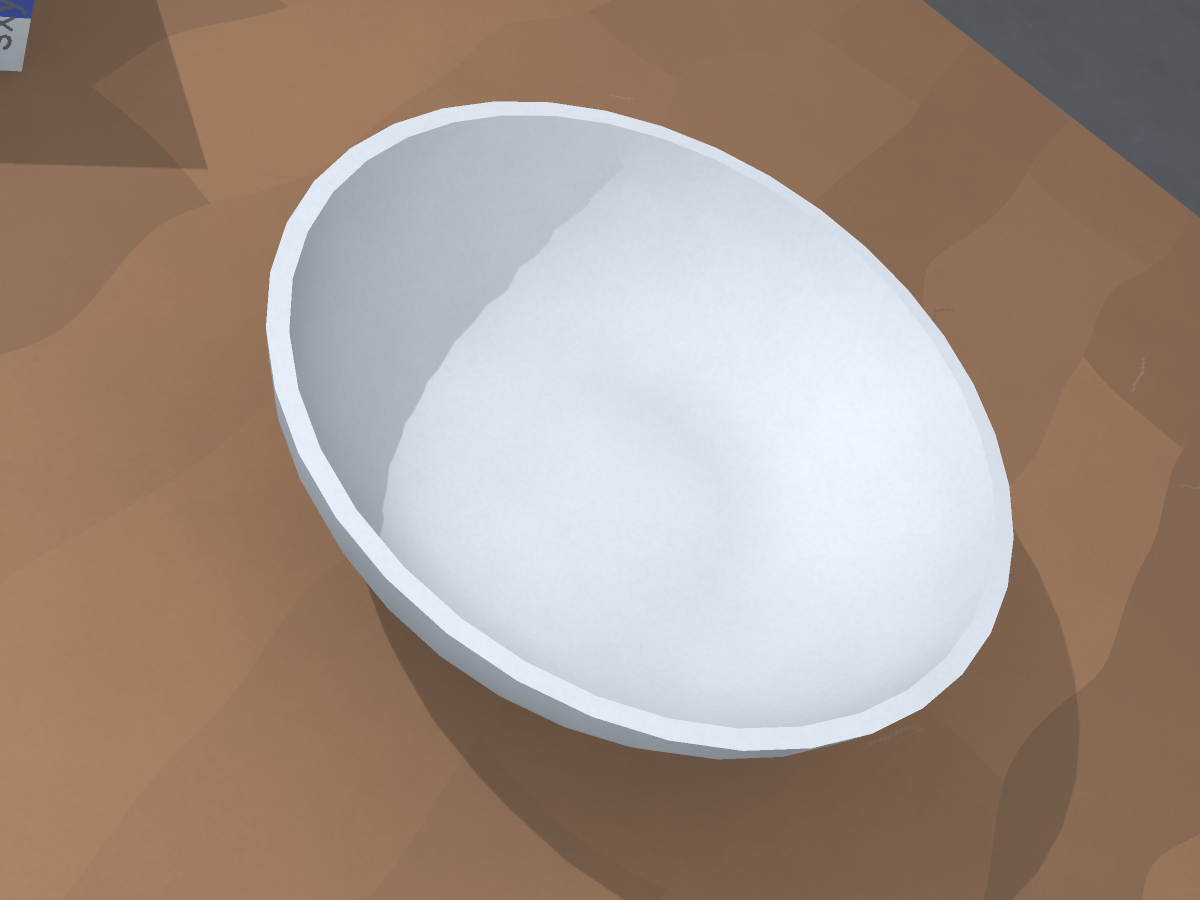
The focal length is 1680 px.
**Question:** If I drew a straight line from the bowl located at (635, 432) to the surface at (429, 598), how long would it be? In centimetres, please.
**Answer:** 7.3

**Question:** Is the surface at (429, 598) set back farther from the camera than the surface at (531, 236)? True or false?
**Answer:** False

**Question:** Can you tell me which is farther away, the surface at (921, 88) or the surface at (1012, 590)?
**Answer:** surface at (921, 88)

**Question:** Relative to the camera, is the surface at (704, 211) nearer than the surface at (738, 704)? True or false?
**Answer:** False

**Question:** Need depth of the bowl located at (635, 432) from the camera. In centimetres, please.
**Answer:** 26.3

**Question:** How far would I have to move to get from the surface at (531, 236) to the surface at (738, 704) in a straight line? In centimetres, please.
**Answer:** 8.4

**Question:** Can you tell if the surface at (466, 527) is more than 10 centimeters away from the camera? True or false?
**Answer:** True

